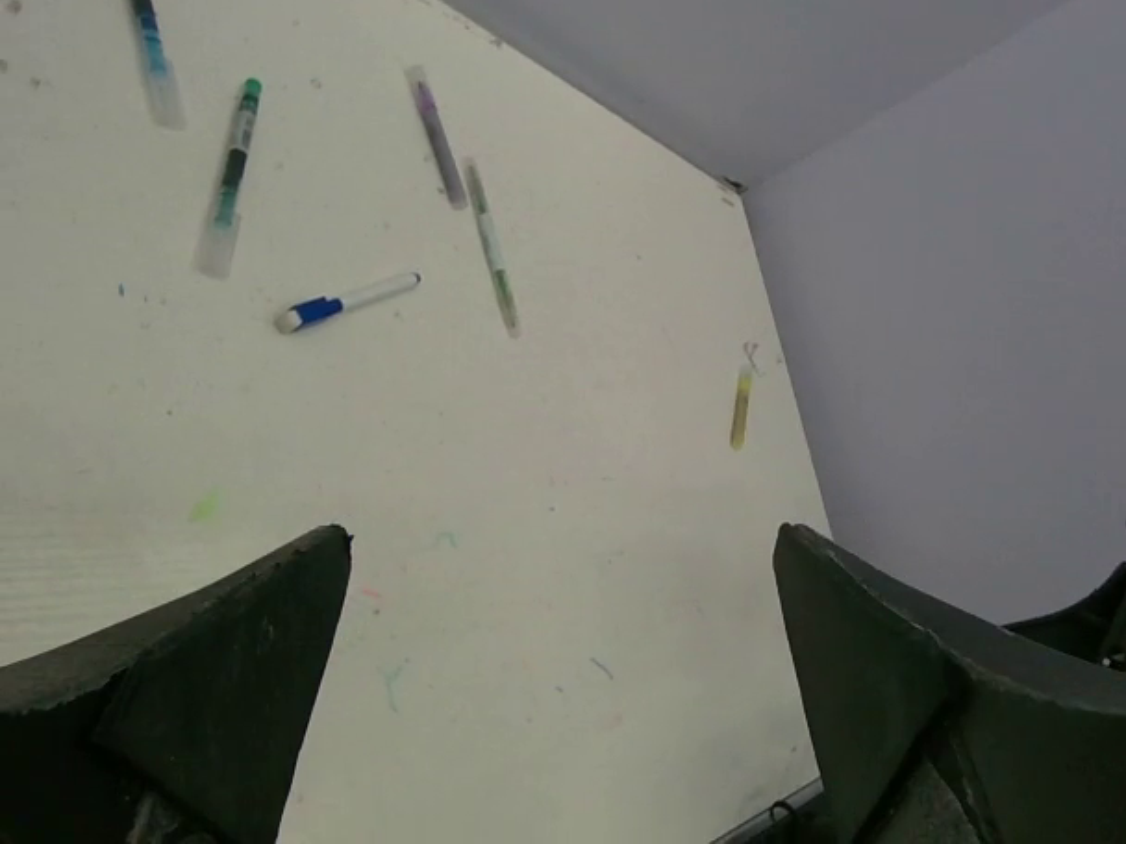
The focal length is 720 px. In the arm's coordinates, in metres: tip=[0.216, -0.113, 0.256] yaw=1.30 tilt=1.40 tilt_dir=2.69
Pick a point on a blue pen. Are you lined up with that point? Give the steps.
Blue pen: at (158, 71)
Spot straight below the gripper: (146, 658)
Gap right in the image ~ -0.075 m
Gap up in the image ~ 0.301 m
Image right, in the arm's axes = (cos(yaw), sin(yaw)) = (cos(1.30), sin(1.30)) = (0.267, 0.964)
Image up, in the arm's axes = (-sin(yaw), cos(yaw)) = (-0.964, 0.267)
Move = gap right * image right + gap up * image up = -0.075 * (0.267, 0.964) + 0.301 * (-0.964, 0.267) = (-0.310, 0.008) m
New position = tip + move = (0.216, -0.113) + (-0.310, 0.008) = (-0.094, -0.105) m
Distance to move = sqrt((-0.310)**2 + 0.008**2) = 0.310 m
Lined up (within 0.02 m)? 0.310 >= 0.02, so no
